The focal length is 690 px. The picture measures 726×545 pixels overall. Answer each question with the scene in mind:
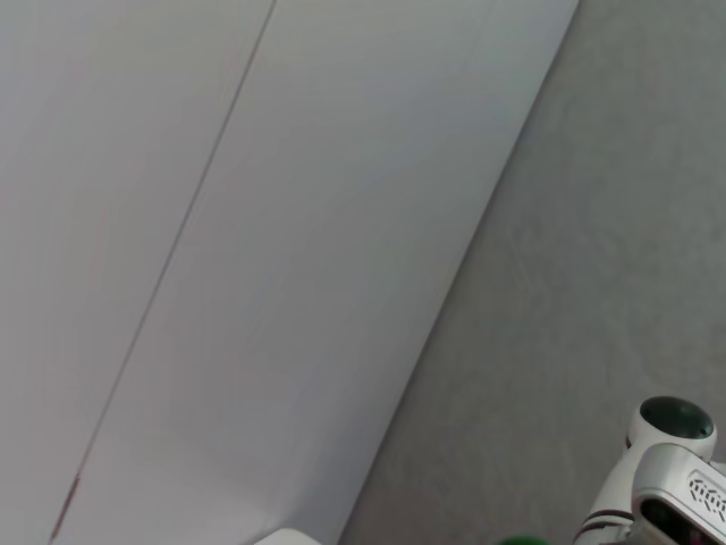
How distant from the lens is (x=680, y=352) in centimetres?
104.5

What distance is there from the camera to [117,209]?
395 mm

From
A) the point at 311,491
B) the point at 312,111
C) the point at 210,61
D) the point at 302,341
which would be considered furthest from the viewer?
the point at 311,491

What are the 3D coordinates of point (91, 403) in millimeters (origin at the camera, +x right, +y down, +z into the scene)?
(-169, 82, 446)

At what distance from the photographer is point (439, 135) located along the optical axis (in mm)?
808

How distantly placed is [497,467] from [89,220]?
36.76 inches

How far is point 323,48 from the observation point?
513mm

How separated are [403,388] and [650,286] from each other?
1.402 feet

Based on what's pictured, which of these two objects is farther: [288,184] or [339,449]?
[339,449]

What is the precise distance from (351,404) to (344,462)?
14.3 cm

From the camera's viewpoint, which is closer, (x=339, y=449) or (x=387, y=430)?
(x=339, y=449)

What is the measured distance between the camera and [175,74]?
1.285 feet

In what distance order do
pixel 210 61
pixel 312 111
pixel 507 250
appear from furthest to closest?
pixel 507 250
pixel 312 111
pixel 210 61

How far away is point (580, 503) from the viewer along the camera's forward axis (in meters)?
1.099

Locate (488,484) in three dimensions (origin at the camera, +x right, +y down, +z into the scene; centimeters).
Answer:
(22.2, 35.0, 116.3)

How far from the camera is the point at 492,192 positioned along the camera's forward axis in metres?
1.143

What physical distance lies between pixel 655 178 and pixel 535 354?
1.073 ft

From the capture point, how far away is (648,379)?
3.487 feet

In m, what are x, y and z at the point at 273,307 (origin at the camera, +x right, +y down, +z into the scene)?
(-0.073, 0.028, 0.617)

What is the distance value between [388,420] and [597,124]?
0.594m

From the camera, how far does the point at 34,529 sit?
17.60 inches

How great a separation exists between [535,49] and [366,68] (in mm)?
513

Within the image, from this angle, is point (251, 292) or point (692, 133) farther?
point (692, 133)
